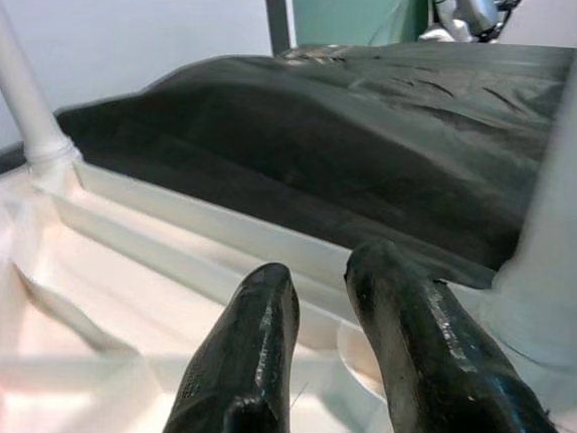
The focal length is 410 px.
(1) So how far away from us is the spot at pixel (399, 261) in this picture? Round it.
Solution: 8 cm
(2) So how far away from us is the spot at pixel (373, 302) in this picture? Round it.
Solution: 8 cm
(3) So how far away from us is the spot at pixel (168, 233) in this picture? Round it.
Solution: 31 cm
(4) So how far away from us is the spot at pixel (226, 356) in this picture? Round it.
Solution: 6 cm
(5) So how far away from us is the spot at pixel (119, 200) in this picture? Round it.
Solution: 36 cm
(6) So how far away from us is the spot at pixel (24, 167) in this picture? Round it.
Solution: 41 cm
